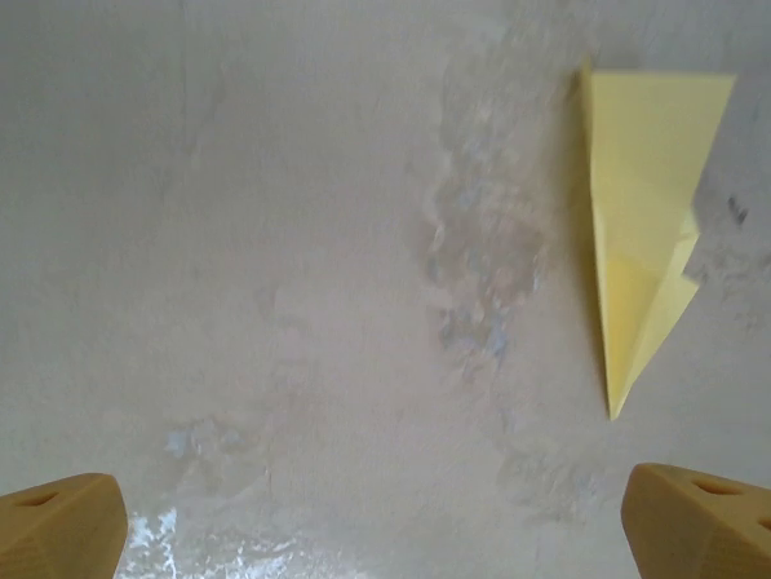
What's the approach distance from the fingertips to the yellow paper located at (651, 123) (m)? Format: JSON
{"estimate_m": 0.225}
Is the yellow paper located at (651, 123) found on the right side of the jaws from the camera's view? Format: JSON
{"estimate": true}
